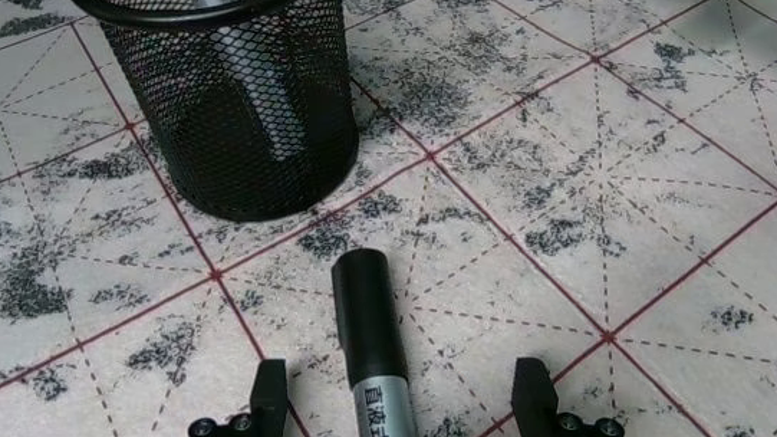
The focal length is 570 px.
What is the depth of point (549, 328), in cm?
19.3
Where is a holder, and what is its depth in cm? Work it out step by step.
Position in the image: (242, 71)
Edges: (115, 54), (346, 44)
Size in pixels = sqrt((346 - 115)^2 + (54 - 44)^2) = 231 px
Physical size: about 7.5 cm
Distance = focal length * physical size / size in pixels = 570 * 7.5 / 231 = 18.5 cm
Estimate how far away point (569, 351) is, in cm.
18.7
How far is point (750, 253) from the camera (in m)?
0.21
